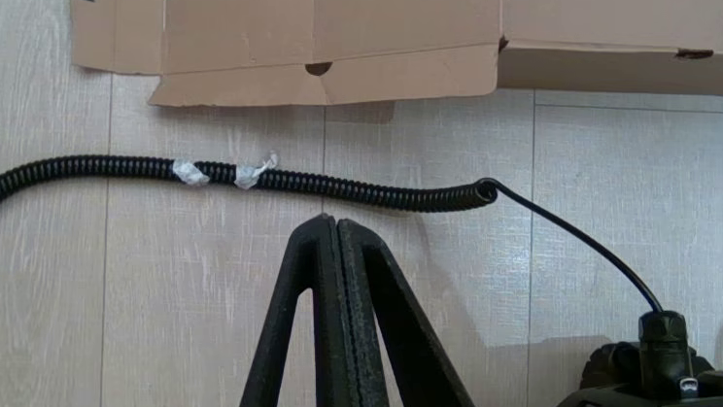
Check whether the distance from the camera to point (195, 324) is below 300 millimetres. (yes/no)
No
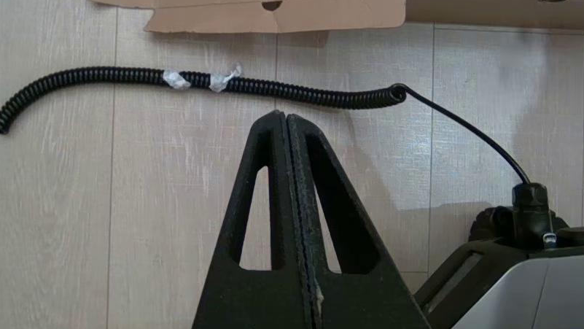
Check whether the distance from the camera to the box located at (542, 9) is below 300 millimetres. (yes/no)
No
